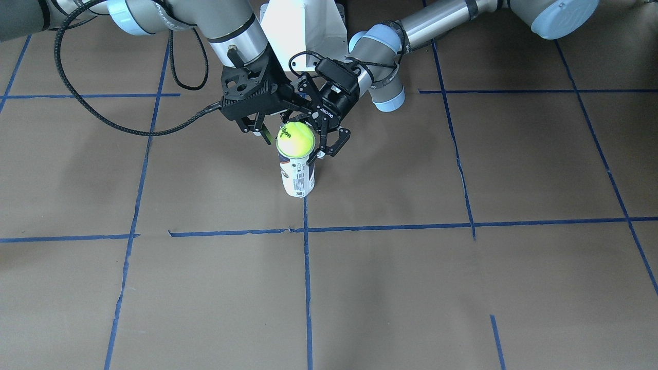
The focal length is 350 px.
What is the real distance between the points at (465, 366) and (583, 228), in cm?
45.2
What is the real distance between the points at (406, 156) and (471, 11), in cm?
37.2
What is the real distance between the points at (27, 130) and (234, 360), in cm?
78.9
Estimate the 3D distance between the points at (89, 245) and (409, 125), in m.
0.831
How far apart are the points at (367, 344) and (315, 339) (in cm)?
10.8
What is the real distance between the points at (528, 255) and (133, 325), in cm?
88.9
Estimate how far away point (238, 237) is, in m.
0.819
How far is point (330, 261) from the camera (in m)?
0.810
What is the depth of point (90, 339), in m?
0.722
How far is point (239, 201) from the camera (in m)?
0.855
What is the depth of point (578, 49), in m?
1.118
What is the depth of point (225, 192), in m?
0.867
